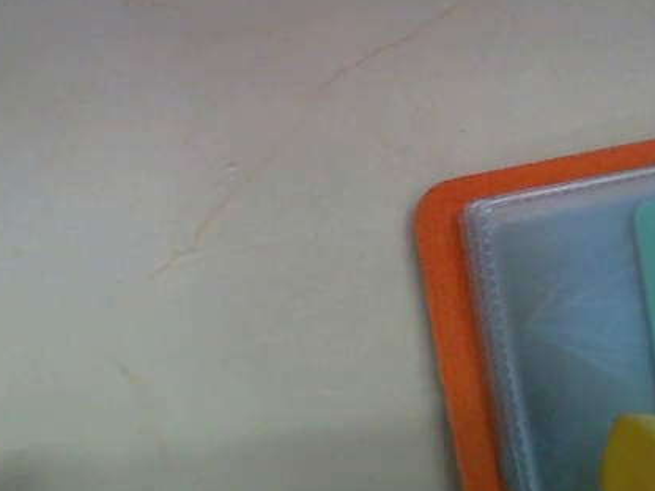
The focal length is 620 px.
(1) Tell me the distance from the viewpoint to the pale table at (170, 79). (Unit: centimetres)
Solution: Close to 10.8 cm.
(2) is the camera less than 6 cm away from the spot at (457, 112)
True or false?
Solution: false
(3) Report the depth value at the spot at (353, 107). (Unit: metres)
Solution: Close to 0.111 m.
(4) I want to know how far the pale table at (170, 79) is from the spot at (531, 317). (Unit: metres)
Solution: roughly 0.077 m
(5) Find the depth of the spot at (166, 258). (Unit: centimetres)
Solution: Somewhere near 11.0 cm.
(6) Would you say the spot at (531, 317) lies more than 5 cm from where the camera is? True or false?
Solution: true
